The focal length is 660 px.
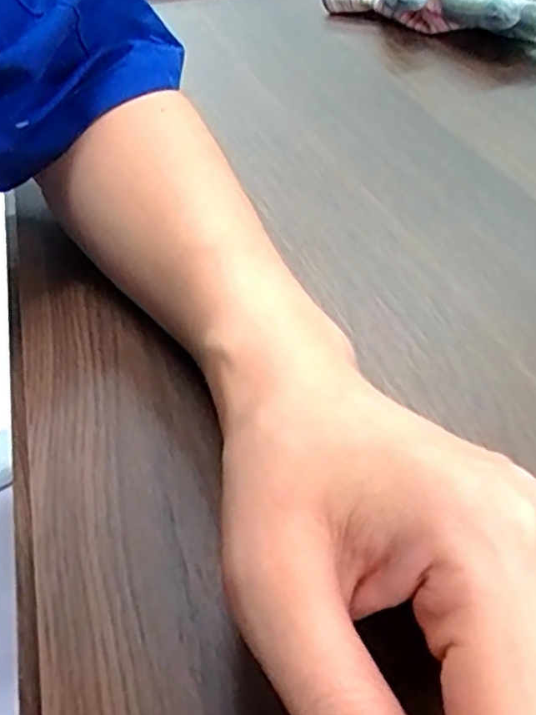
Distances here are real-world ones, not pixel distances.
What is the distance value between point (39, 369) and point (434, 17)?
395mm

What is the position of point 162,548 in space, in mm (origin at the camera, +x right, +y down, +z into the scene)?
(-31, 56, 198)

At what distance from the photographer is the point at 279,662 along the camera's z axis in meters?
0.128

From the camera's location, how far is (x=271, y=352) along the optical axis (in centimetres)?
17.9

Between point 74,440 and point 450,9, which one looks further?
point 450,9

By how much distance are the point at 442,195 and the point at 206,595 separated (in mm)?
231

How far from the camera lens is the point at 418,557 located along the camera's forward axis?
12.5cm

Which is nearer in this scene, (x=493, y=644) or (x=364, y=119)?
(x=493, y=644)

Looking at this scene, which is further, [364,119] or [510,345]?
[364,119]

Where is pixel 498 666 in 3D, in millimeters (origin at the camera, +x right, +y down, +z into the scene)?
(38, 51, 113)

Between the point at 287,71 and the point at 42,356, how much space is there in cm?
29.5

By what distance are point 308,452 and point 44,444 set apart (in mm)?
118

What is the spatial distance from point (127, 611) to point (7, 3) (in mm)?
211

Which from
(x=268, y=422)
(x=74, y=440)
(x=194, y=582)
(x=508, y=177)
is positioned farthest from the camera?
(x=508, y=177)

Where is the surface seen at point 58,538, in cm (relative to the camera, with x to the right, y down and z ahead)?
(-6.3, 5.4, 20.2)

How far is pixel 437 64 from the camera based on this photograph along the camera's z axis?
0.451 metres

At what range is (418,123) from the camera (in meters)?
0.390

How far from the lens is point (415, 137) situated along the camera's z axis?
1.231 ft

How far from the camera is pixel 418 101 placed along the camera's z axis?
16.15 inches

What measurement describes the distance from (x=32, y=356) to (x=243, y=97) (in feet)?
0.809

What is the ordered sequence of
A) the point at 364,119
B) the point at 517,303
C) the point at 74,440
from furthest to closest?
the point at 364,119 > the point at 517,303 > the point at 74,440

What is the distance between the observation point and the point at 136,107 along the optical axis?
0.878 feet

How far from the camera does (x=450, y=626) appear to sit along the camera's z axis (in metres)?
0.120
